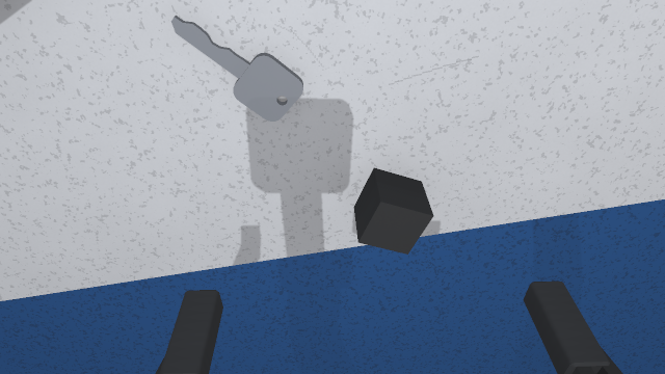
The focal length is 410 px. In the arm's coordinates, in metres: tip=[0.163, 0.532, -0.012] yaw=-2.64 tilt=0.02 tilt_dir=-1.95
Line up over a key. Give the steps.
Key: pixel (251, 76)
Where the gripper would land: (348, 115)
Offset right in the image: about -0.035 m
Offset up in the image: about 0.018 m
Image right, in the arm's axes = (cos(yaw), sin(yaw)) = (cos(-2.64), sin(-2.64)) = (-0.877, -0.481)
Image up, in the arm's axes = (-sin(yaw), cos(yaw)) = (0.481, -0.877)
Move = offset right * image right + offset up * image up = -0.035 * (-0.877, -0.481) + 0.018 * (0.481, -0.877) = (0.039, 0.001) m
New position = tip + move = (0.163, 0.532) + (0.039, 0.001) = (0.202, 0.533) m
Length of the move = sqrt(0.039^2 + 0.001^2) = 0.039 m
Lined up to begin with (within 0.02 m)? 0.039 >= 0.02, so no
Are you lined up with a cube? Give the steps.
Cube: pixel (392, 212)
Where the gripper would land: (348, 115)
Offset right in the image: about 0.017 m
Offset up in the image: about -0.032 m
Image right, in the arm's axes = (cos(yaw), sin(yaw)) = (cos(-2.64), sin(-2.64)) = (-0.877, -0.481)
Image up, in the arm's axes = (-sin(yaw), cos(yaw)) = (0.481, -0.877)
Move = offset right * image right + offset up * image up = 0.017 * (-0.877, -0.481) + (-0.032) * (0.481, -0.877) = (-0.030, 0.020) m
New position = tip + move = (0.163, 0.532) + (-0.030, 0.020) = (0.133, 0.552) m
Length of the move = sqrt((-0.030)^2 + 0.020^2) = 0.036 m
Lined up (within 0.02 m)? 0.036 >= 0.02, so no
